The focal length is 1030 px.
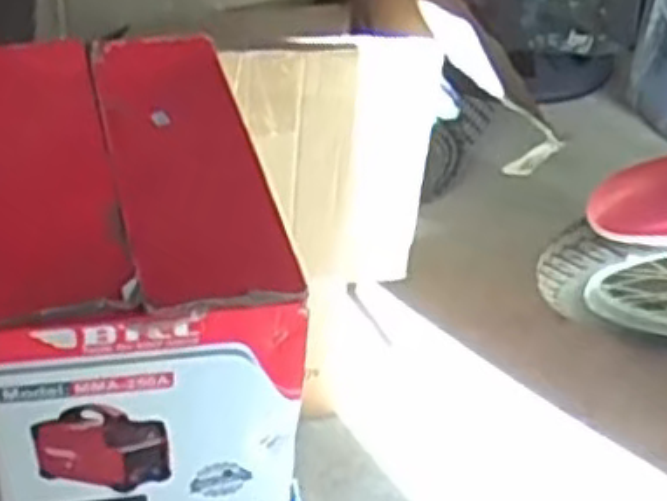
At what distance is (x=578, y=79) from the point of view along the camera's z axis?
2029 mm

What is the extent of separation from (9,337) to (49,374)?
42 millimetres

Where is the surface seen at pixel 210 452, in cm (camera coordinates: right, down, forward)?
(-9.4, 15.4, 77.7)

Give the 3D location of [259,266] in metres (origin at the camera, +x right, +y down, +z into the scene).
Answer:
(-0.054, 0.012, 0.751)

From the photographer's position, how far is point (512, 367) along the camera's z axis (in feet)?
5.07

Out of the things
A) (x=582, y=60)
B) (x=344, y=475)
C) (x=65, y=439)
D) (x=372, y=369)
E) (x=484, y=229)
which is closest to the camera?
(x=65, y=439)

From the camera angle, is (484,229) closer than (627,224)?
No

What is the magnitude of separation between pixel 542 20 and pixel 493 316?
82.1cm

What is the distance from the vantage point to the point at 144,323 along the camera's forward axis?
679 millimetres

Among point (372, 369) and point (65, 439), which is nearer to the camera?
point (65, 439)

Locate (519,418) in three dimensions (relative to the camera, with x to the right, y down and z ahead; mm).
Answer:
(259, 234, 1439)

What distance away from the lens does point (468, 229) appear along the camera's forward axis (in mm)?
1780

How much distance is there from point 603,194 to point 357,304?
1.721 feet

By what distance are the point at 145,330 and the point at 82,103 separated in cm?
29.6

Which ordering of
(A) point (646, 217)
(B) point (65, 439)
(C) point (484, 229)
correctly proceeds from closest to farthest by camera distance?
1. (B) point (65, 439)
2. (A) point (646, 217)
3. (C) point (484, 229)

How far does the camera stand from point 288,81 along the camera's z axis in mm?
1071

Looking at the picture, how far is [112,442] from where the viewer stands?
0.74 m

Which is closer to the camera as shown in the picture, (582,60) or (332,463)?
(332,463)

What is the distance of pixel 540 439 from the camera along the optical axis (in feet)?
4.62

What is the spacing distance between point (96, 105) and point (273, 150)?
9.99 inches

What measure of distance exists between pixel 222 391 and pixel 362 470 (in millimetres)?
598

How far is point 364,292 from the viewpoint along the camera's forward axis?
1504mm

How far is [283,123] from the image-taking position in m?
1.09
